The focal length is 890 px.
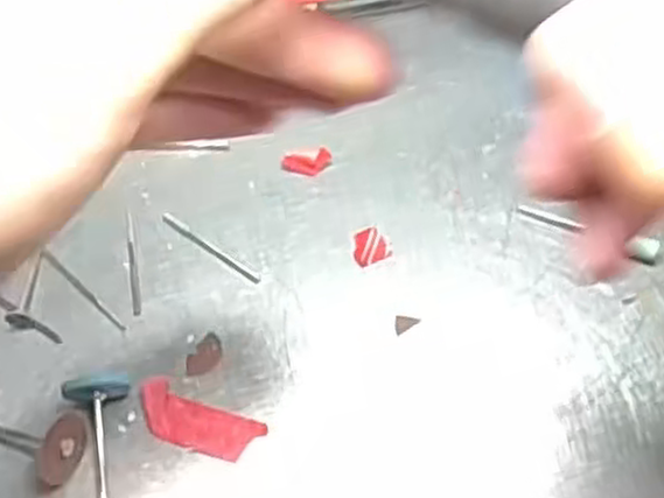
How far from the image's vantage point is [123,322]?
0.953ft

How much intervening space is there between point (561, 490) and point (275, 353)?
0.10m

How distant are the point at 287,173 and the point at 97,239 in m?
0.07

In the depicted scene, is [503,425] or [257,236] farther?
[257,236]

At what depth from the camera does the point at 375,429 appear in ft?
0.88

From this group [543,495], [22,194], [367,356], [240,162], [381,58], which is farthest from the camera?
[240,162]

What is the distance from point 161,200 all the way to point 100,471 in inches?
3.94

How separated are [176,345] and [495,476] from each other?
0.11 m

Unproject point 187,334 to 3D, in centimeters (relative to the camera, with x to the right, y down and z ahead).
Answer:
(-4.6, 2.7, 28.7)

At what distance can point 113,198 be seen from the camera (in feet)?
1.04

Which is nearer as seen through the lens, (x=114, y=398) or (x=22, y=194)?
(x=22, y=194)

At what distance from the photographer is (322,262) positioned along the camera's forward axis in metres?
0.30

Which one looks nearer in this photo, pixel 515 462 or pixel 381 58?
pixel 381 58

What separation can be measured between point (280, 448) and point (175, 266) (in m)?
0.07

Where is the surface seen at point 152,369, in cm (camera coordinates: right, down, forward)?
(-5.6, 3.7, 27.9)

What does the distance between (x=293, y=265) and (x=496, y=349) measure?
0.241 ft

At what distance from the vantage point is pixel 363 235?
30.6 cm

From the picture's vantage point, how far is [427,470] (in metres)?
0.26

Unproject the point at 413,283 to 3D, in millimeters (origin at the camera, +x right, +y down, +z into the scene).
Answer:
(27, 12, 294)

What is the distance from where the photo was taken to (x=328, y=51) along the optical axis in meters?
0.18

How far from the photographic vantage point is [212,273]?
300mm

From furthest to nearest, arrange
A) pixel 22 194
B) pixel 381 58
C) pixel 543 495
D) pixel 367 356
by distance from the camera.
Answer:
1. pixel 367 356
2. pixel 543 495
3. pixel 381 58
4. pixel 22 194

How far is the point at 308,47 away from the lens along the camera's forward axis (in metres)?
0.18
